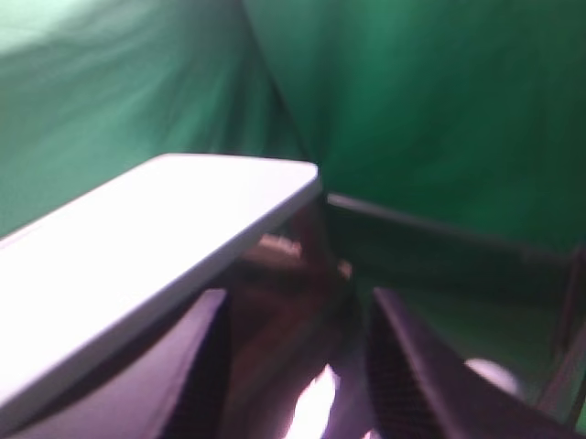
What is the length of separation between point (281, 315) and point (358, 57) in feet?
0.968

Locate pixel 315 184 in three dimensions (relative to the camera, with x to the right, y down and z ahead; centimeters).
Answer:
(1.5, -1.4, 31.1)

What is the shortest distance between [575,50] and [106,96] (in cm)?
41.5

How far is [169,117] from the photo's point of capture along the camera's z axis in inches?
18.82

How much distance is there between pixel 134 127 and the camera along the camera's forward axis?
18.08 inches

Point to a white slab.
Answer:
(157,238)

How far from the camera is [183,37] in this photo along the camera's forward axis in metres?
0.469

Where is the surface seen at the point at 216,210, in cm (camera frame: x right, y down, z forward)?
(-5.3, 0.4, 31.4)

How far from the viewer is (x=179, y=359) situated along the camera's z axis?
0.272 feet

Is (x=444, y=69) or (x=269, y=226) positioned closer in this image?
(x=269, y=226)

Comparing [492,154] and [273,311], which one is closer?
[273,311]

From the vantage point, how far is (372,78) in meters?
0.486

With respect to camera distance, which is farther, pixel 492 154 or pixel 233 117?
pixel 233 117

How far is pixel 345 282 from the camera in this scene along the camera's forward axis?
34.8 centimetres

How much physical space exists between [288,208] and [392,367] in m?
0.209

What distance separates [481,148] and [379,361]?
15.93 inches

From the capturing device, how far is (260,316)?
32.2cm

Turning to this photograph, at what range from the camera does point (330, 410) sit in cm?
33.3
